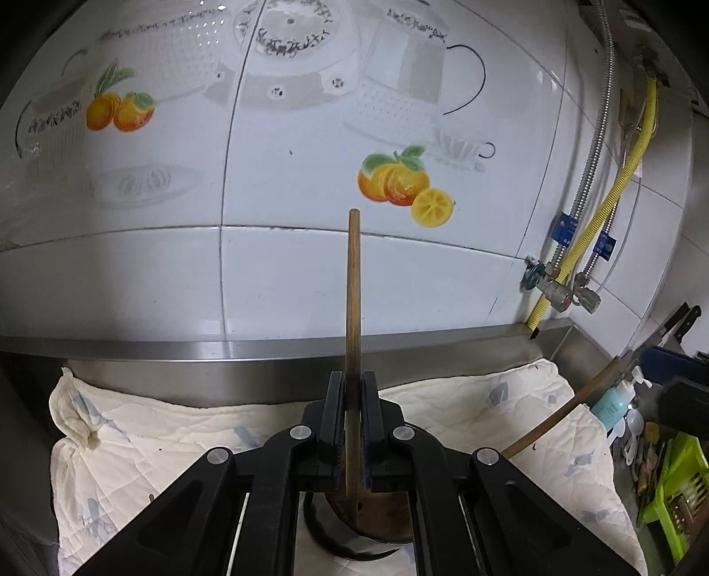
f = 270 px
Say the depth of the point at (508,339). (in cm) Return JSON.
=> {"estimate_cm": 36.4}
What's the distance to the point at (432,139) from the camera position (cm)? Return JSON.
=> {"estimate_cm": 18.9}
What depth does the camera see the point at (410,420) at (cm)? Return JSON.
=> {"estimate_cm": 32.3}
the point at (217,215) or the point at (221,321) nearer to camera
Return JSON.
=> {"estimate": "point at (217,215)"}
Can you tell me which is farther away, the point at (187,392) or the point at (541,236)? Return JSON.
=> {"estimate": "point at (541,236)"}
